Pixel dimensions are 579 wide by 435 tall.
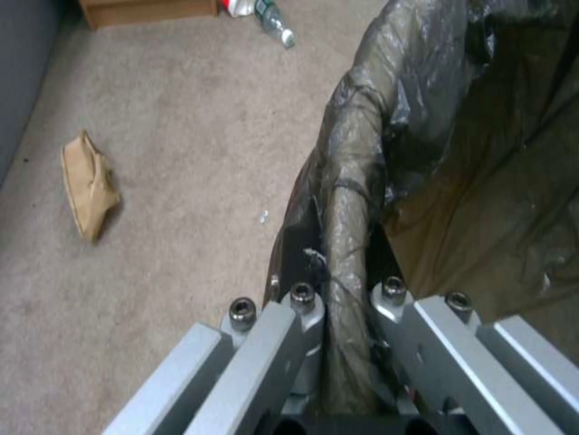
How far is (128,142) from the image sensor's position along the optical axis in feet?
2.328

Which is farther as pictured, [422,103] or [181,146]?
[181,146]

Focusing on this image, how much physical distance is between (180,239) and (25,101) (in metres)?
0.551

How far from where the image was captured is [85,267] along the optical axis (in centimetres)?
55.8

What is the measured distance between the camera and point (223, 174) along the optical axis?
65.0cm

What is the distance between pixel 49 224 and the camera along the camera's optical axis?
0.606 meters

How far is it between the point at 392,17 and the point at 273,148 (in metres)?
0.545

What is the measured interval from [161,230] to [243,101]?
328mm

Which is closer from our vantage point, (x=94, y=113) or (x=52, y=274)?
(x=52, y=274)

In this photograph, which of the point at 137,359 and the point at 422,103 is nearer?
the point at 422,103

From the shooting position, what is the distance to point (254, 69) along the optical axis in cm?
81.8

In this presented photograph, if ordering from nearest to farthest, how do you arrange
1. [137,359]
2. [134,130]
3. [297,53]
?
[137,359] < [134,130] < [297,53]

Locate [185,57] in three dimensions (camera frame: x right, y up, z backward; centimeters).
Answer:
(-30.2, 36.0, -85.8)

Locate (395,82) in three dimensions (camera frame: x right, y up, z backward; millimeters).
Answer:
(51, 49, -139)

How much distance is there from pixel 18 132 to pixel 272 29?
2.247 feet

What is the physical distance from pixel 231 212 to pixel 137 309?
216mm

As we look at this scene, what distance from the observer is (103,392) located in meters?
0.459

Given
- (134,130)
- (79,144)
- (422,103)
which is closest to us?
(422,103)

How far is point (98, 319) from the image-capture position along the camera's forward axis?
1.679ft

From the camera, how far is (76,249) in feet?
1.892

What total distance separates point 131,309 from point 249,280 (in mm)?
210

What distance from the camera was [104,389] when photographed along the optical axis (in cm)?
46.0

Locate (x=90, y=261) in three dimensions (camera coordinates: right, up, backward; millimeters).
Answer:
(-381, -57, -563)
